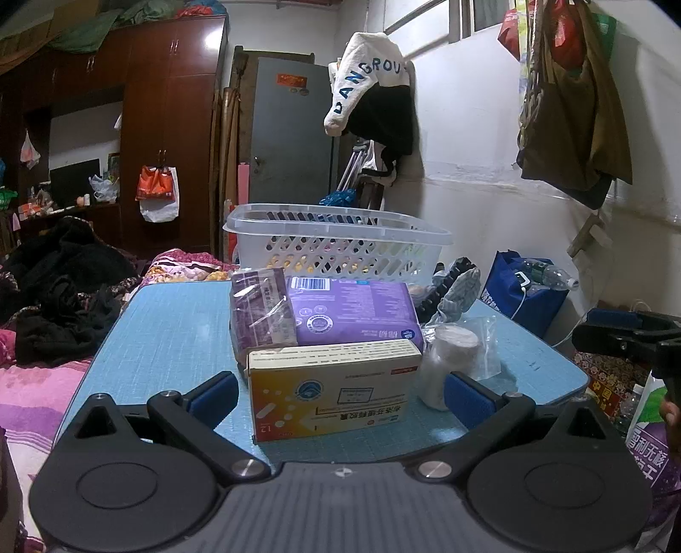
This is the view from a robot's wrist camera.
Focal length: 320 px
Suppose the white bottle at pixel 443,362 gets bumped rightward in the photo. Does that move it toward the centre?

no

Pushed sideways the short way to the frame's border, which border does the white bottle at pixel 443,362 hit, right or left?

right

